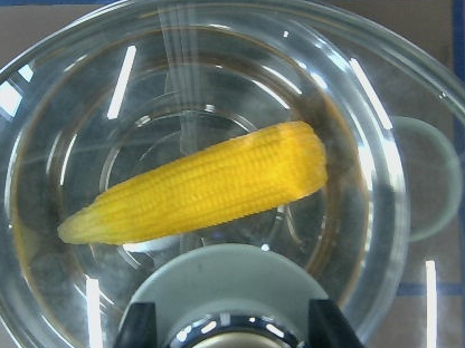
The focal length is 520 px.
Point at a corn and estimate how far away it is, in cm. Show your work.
Position in the image: (254, 172)
Edge pixels: (59, 235), (323, 150)
Apparent size = √((323 - 59)² + (235 - 150)²) = 277 px
Physical size ≈ 13.7 cm
Distance = focal length × physical size / apparent size = 520 × 13.7 / 277 = 25.7 cm
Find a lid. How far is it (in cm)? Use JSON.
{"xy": [420, 269], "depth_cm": 40.6}
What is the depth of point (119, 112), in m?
0.247
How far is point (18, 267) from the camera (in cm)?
23.7
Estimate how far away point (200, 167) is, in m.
0.269
